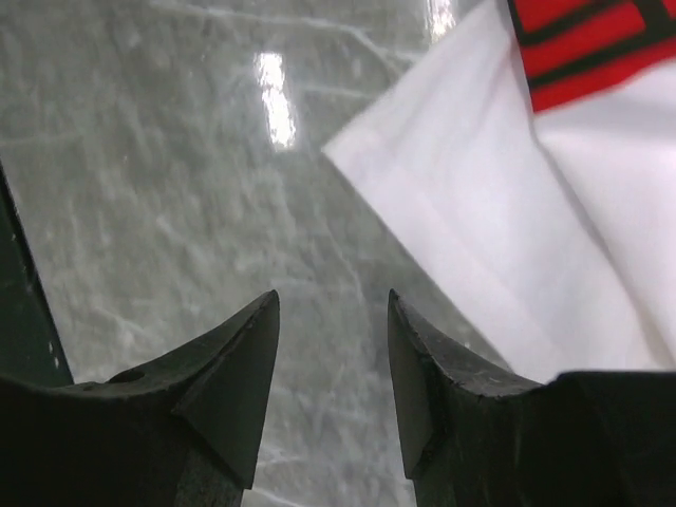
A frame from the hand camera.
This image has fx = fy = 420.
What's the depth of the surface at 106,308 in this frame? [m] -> 0.257 m
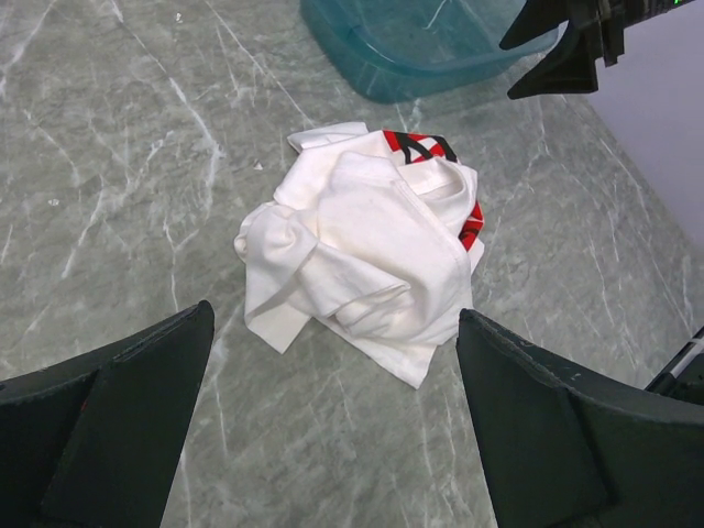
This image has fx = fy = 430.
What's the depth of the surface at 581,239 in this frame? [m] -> 0.574 m
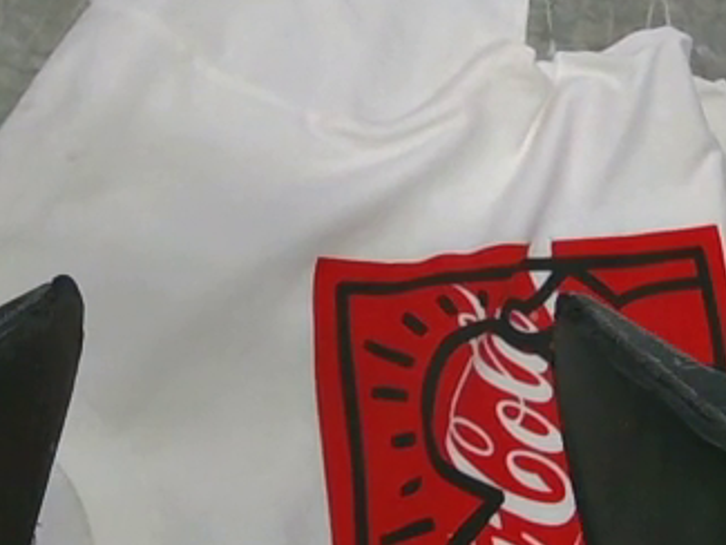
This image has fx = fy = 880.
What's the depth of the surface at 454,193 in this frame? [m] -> 0.442 m
